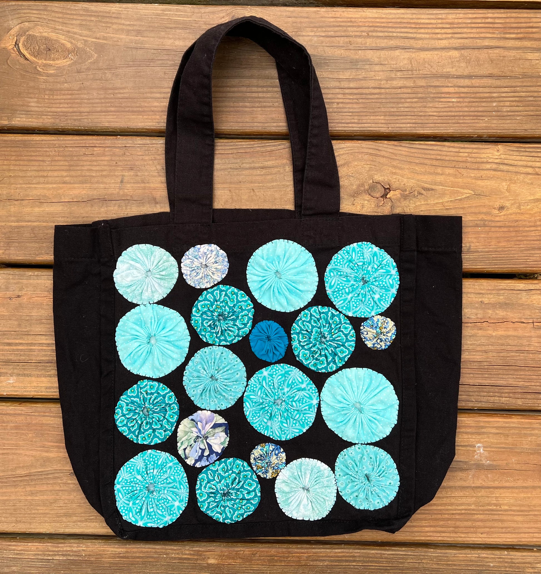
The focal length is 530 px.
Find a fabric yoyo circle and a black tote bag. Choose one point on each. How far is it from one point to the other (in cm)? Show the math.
Fabric yoyo circle: at (151, 490), depth ≈ 55.5 cm
Black tote bag: at (258, 342), depth ≈ 55.6 cm
Offset across the image ≈ 19.2 cm
Depth offset = 55.6 - 55.5 = 0.1 cm
Total distance = √(offset across the image² + depth offset²) = √(19.2² + 0.1²) = 19.2 cm
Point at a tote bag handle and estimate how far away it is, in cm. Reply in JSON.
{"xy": [201, 124], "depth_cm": 56.7}
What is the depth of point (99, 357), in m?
0.560
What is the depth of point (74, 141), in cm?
58.3
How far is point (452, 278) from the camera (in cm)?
55.6
